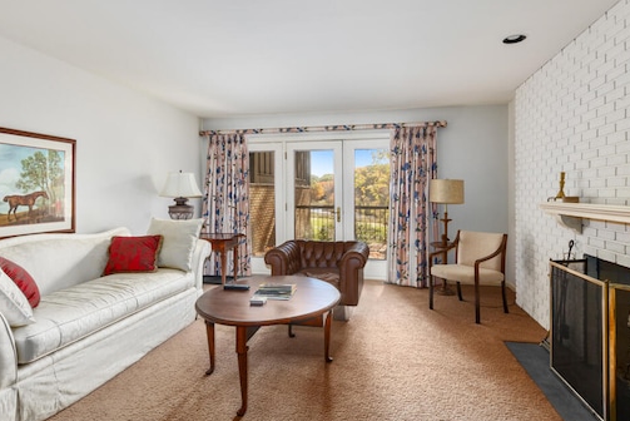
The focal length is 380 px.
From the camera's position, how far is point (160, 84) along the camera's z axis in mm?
3968

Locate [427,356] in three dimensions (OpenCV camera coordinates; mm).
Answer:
(855, 1107, 2935)

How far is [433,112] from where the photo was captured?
16.7 feet

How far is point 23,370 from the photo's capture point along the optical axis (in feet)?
6.52

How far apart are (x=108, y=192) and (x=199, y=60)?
1.74 metres

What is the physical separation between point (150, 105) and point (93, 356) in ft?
10.2

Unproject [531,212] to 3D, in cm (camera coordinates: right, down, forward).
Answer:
(215, 1, 379)

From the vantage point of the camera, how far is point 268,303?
2.56 metres

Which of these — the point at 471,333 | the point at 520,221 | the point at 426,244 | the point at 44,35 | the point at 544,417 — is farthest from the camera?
the point at 426,244

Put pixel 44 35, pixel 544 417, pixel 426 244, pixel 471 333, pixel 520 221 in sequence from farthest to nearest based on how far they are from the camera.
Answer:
pixel 426 244 → pixel 520 221 → pixel 471 333 → pixel 44 35 → pixel 544 417

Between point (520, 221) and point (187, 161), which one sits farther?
point (187, 161)

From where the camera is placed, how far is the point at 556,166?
3210 millimetres

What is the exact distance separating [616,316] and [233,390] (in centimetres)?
222

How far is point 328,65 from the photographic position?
340 centimetres

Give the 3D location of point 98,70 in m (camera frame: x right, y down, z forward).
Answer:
(-2.07, -1.34, 3.51)

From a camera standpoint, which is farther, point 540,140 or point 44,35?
point 540,140

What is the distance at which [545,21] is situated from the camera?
258 cm

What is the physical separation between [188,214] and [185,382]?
2.56m

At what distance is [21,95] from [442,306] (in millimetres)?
4403

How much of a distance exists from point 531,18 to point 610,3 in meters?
0.42

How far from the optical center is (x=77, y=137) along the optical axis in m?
3.46

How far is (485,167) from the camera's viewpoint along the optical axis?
5.01m

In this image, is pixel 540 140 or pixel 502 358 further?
pixel 540 140
